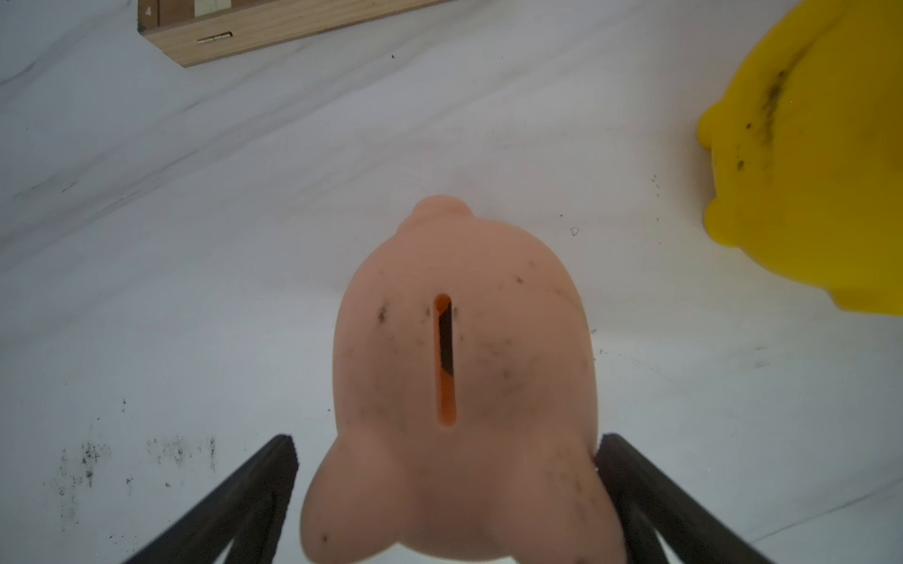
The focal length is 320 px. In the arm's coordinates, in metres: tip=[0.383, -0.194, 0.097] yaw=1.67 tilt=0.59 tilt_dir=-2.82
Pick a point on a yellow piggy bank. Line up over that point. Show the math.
Yellow piggy bank: pixel (801, 134)
Going straight down, the gripper lands at: (470, 386)
Gap right in the image ≈ 0.113 m
Gap up in the image ≈ 0.091 m
Image right, in the arm's axes = (cos(yaw), sin(yaw)) = (cos(1.67), sin(1.67)) = (-0.099, 0.995)
Image up, in the arm's axes = (-sin(yaw), cos(yaw)) = (-0.995, -0.099)
Move = gap right × image right + gap up × image up = 0.113 × (-0.099, 0.995) + 0.091 × (-0.995, -0.099) = (-0.102, 0.103) m
New position = tip + move = (0.383, -0.194) + (-0.102, 0.103) = (0.281, -0.091) m
Length of the move = √((-0.102)² + 0.103²) = 0.145 m
Lined up to begin with (within 0.02 m)? 0.145 ≥ 0.02, so no
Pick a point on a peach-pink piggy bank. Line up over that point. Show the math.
Peach-pink piggy bank: pixel (468, 302)
Going straight down, the gripper lands at: (470, 386)
Gap right in the image ≈ 0.008 m
Gap up in the image ≈ 0.041 m
Image right, in the arm's axes = (cos(yaw), sin(yaw)) = (cos(1.67), sin(1.67)) = (-0.099, 0.995)
Image up, in the arm's axes = (-sin(yaw), cos(yaw)) = (-0.995, -0.099)
Move = gap right × image right + gap up × image up = 0.008 × (-0.099, 0.995) + 0.041 × (-0.995, -0.099) = (-0.042, 0.004) m
New position = tip + move = (0.383, -0.194) + (-0.042, 0.004) = (0.341, -0.190) m
Length of the move = √((-0.042)² + 0.004²) = 0.042 m
Lined up to begin with (within 0.02 m)? 0.042 ≥ 0.02, so no
